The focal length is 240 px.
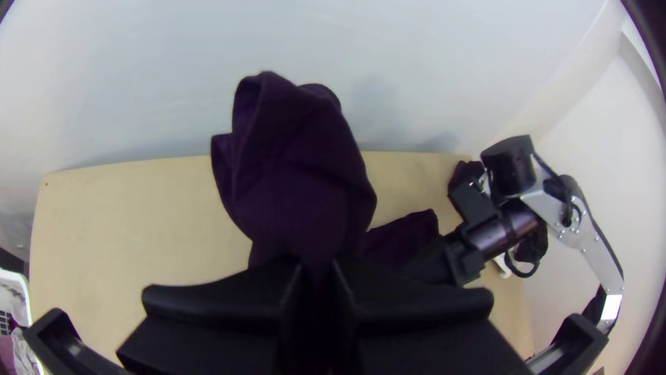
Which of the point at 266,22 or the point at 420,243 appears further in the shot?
the point at 420,243

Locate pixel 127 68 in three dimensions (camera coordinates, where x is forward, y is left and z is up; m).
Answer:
(0.220, 0.262, 0.171)

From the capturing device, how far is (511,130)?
0.82 meters

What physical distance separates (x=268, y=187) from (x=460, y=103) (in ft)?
2.19

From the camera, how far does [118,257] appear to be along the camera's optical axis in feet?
0.87

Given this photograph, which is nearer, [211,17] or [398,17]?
[211,17]

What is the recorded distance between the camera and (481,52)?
37.7 cm

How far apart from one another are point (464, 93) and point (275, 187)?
25.05 inches

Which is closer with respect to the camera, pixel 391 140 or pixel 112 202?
pixel 112 202

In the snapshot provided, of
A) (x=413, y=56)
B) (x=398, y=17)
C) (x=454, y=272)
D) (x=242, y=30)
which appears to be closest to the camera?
(x=454, y=272)

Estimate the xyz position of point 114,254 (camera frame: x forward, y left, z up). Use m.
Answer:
(0.263, 0.312, -0.097)

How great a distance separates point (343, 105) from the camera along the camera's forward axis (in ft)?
1.47

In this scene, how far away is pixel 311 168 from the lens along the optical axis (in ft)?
0.31

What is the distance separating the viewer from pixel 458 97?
20.40 inches

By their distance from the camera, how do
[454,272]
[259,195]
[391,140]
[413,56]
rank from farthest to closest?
1. [391,140]
2. [413,56]
3. [454,272]
4. [259,195]

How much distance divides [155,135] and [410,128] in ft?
1.94

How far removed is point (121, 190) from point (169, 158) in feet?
0.36

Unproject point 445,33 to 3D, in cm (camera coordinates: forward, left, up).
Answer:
(32.6, -24.0, 29.5)

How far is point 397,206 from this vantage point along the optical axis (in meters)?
0.48

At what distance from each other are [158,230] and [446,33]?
0.60 meters

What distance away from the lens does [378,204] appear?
467 mm

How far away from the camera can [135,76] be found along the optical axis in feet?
0.78

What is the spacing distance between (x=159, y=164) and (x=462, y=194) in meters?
0.47
